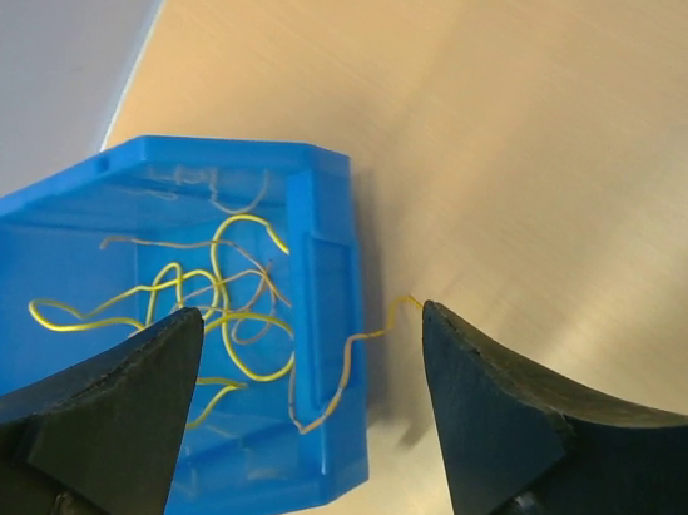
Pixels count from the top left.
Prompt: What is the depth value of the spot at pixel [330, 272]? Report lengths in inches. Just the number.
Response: 8.7

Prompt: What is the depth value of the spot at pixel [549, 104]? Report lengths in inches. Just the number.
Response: 8.2

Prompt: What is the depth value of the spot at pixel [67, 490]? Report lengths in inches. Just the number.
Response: 2.8

